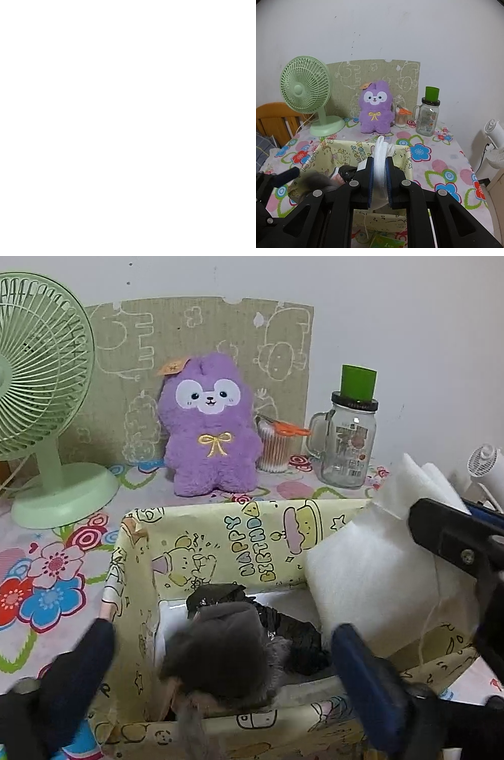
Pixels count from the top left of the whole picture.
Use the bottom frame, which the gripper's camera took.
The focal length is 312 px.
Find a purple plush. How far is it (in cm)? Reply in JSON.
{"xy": [210, 428], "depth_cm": 39.3}
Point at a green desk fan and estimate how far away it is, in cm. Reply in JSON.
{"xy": [5, 387], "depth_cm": 22.2}
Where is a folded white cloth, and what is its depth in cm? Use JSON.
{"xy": [374, 575], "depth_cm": 13.6}
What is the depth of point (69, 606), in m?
0.266
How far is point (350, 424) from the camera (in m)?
0.400
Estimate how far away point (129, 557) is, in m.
0.189
